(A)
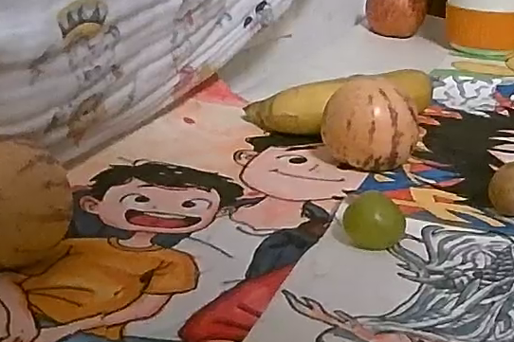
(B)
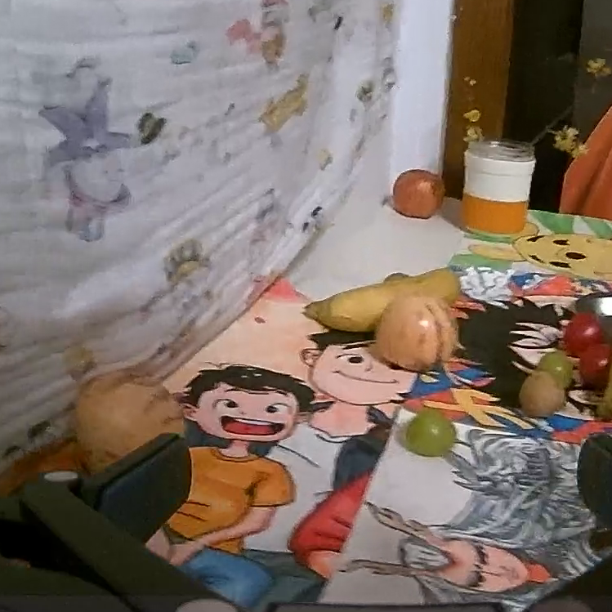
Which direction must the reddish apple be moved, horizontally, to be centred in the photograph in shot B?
Left.

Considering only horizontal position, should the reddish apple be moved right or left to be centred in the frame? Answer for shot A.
Left.

